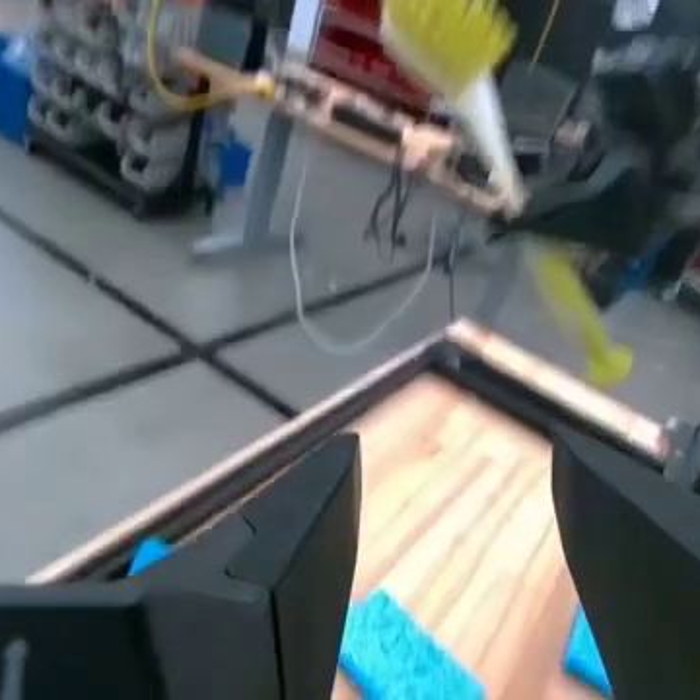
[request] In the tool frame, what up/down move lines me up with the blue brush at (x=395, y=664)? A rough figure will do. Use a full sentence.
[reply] For the arm to point straight at the blue brush at (x=395, y=664), its up/down shift in the tool frame is 28 centimeters down.
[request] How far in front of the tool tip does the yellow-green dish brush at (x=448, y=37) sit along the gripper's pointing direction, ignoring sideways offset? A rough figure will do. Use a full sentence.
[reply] Projected onto the approach axis, the distance from the fingertips to the yellow-green dish brush at (x=448, y=37) comes to 23 centimeters.
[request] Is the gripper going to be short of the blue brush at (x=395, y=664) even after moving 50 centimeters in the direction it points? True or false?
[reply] false
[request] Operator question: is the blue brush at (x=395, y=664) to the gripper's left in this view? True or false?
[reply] true
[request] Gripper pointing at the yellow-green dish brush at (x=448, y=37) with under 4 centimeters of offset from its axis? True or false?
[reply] false
